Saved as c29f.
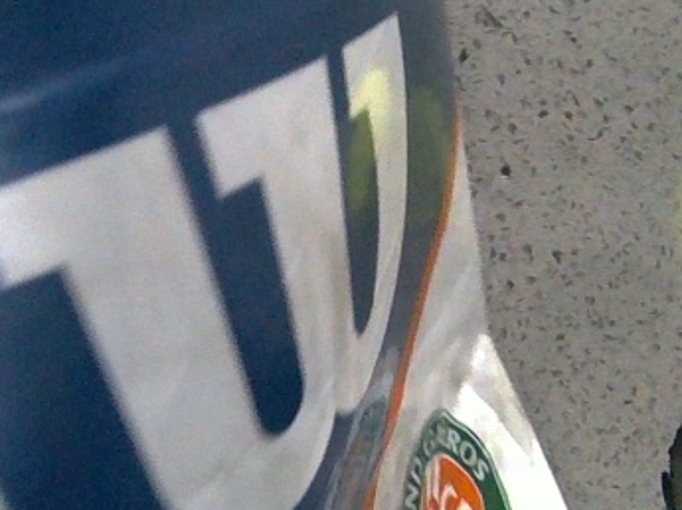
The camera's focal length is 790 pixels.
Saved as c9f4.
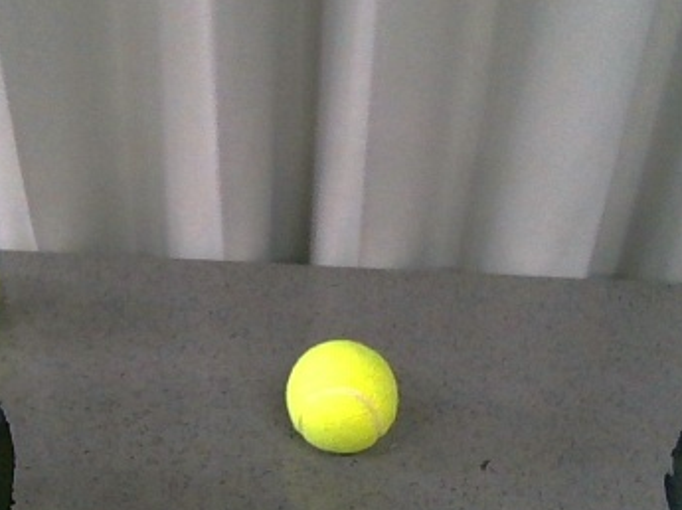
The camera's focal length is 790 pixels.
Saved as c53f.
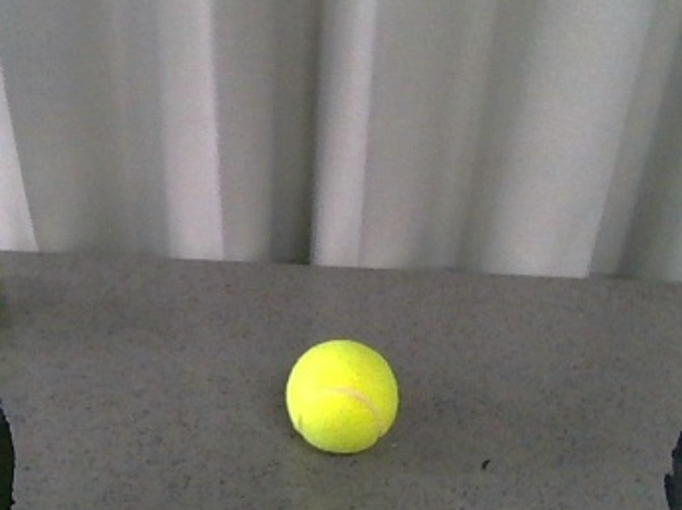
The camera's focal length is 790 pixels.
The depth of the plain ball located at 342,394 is 456mm.
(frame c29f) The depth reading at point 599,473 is 199mm.
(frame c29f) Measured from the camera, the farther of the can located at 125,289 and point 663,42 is point 663,42.
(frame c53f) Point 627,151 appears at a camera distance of 674mm.
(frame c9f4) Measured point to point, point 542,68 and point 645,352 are 228mm apart.
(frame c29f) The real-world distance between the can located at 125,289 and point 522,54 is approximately 113mm.
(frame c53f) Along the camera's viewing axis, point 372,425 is 464mm out.
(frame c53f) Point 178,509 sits 437mm from the camera.
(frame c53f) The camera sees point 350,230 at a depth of 670mm.
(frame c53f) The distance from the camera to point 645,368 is 595mm.
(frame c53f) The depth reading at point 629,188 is 708mm.
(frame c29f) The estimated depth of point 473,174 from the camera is 161mm.
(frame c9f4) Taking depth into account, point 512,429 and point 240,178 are 289mm apart.
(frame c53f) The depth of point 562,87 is 620mm.
